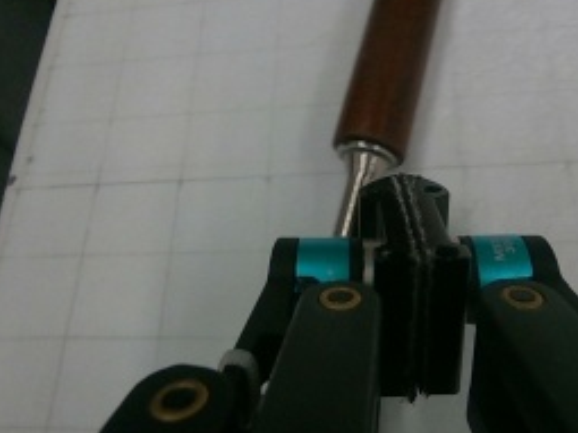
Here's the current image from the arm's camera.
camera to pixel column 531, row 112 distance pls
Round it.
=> The camera is 11 cm from pixel column 531, row 112.
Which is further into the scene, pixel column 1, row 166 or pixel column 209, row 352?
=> Pixel column 1, row 166 lies farther out.
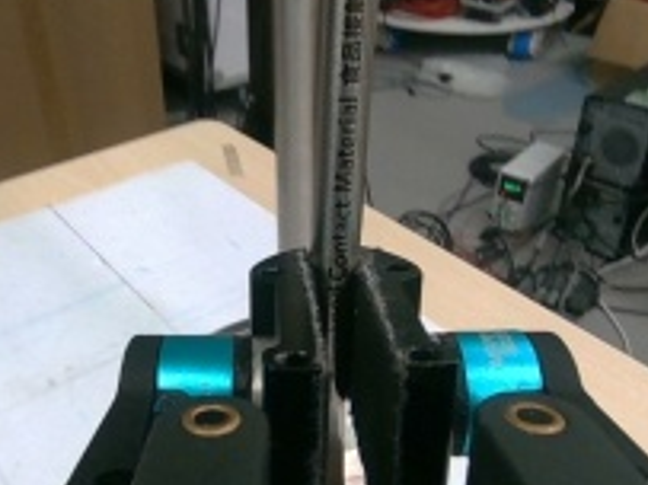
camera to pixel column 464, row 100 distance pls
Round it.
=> The camera is 248 cm from pixel column 464, row 100.
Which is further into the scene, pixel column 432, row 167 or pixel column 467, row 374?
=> Pixel column 432, row 167 lies farther out.
